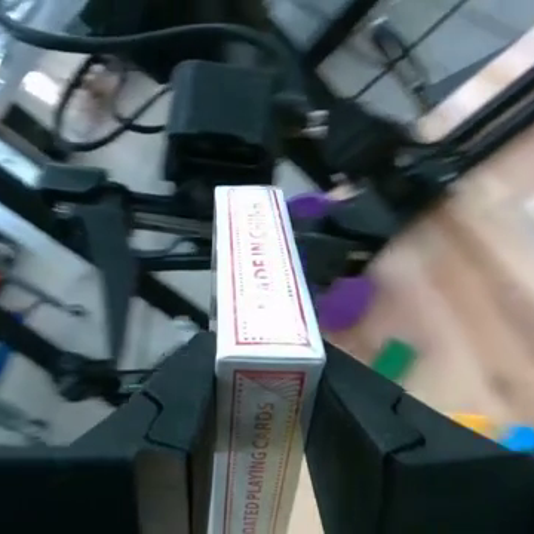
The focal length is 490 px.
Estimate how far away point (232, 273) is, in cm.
10.0
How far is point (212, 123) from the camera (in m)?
0.209
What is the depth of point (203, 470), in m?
0.076
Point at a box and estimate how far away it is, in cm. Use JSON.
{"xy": [269, 346], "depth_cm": 8.3}
